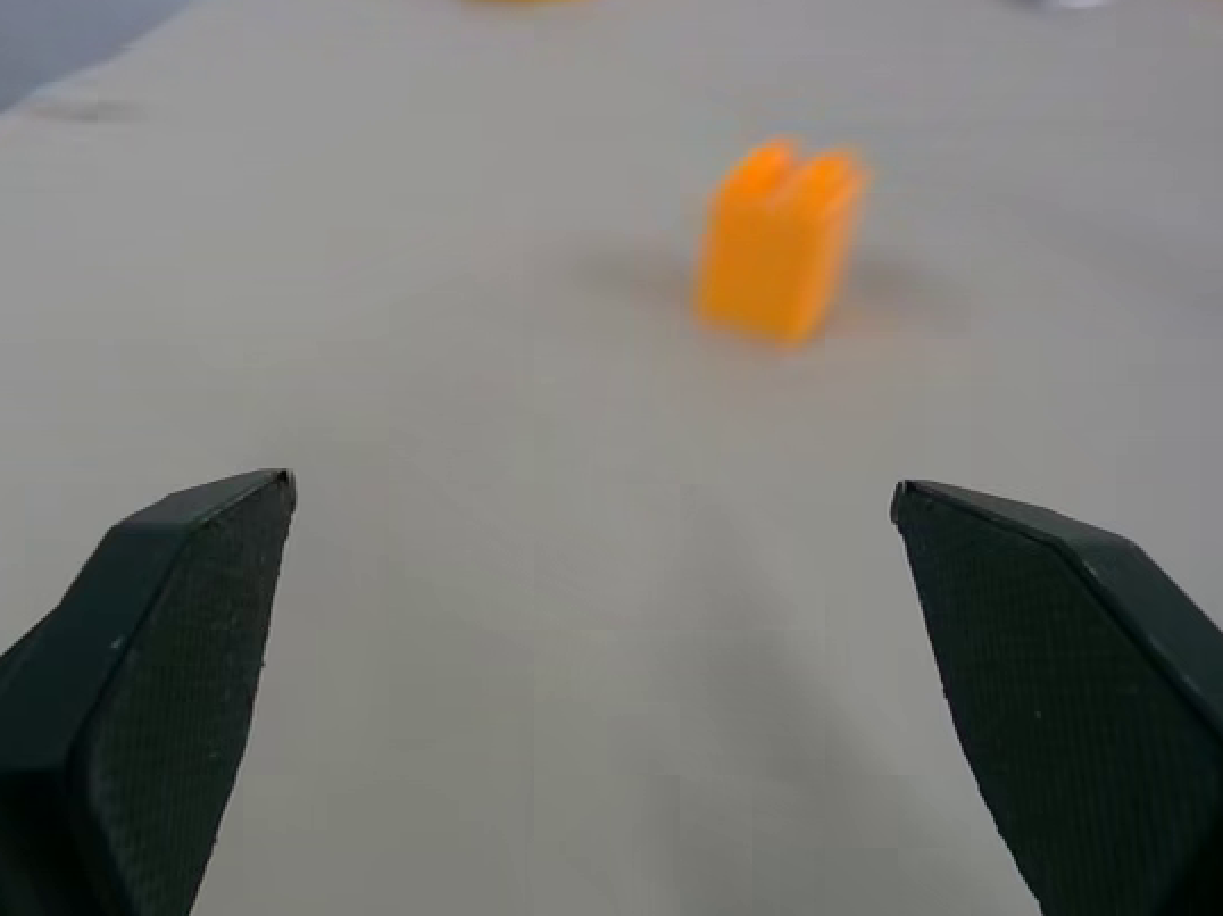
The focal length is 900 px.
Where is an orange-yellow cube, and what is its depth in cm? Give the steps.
Position in the image: (783, 237)
Opposite edges: (758, 337), (795, 150)
Size in the image = √((795 − 758)² + (337 − 150)²) = 191 px
Physical size ≈ 5.2 cm
Distance from the camera = focal length × physical size / size in the image = 900 × 5.2 / 191 = 24.5 cm
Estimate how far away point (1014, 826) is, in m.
0.078
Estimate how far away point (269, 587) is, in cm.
9.6
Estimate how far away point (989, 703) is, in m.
0.083
